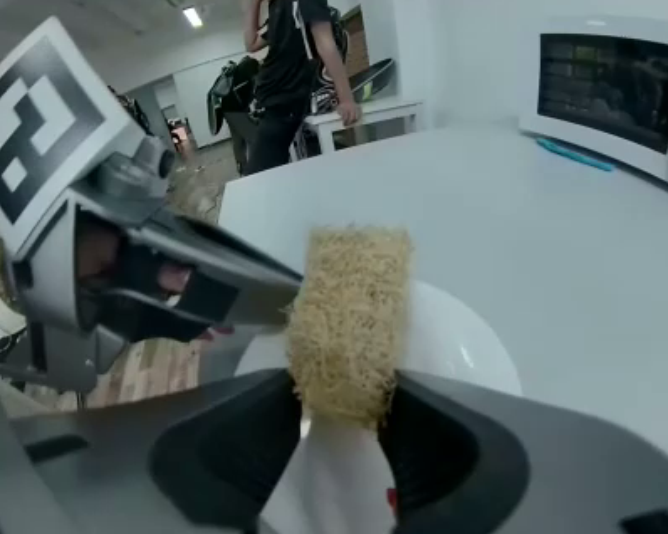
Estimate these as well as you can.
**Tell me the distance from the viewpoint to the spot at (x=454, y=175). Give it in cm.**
Approx. 33.8 cm

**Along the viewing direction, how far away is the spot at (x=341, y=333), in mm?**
Approx. 93 mm

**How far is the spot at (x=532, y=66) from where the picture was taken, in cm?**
Approx. 32.9 cm

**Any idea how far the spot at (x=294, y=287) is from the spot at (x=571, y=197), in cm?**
Approx. 35.2 cm

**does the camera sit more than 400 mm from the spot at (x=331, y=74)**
Yep

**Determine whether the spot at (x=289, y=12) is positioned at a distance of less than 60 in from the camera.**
Yep

